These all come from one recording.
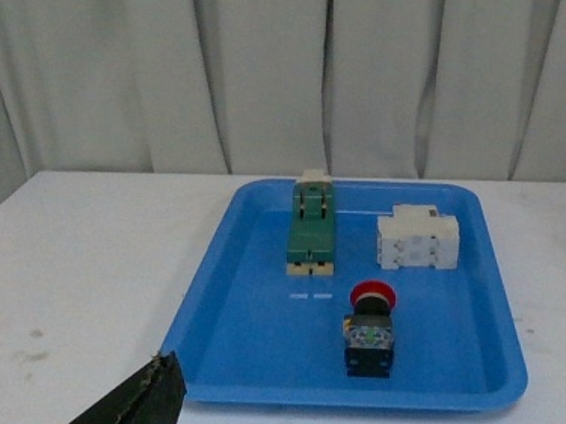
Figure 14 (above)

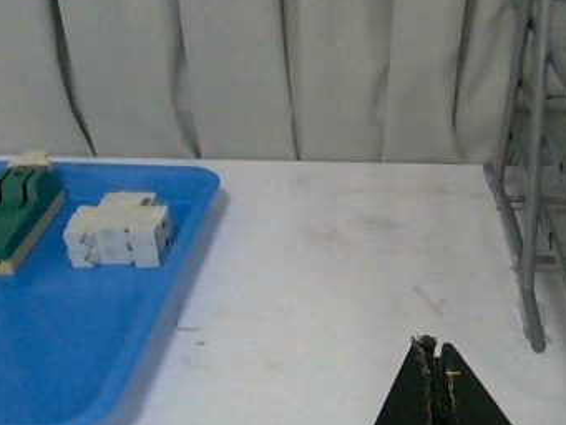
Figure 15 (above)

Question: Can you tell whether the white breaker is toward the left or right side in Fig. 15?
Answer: Left

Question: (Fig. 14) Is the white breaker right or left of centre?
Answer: Right

